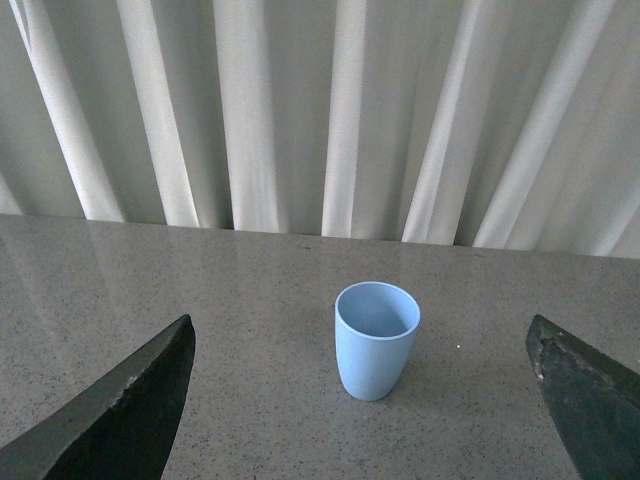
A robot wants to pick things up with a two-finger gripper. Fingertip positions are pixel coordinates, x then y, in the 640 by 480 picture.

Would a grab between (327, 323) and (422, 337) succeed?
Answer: Yes

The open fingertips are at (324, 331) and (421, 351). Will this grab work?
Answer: Yes

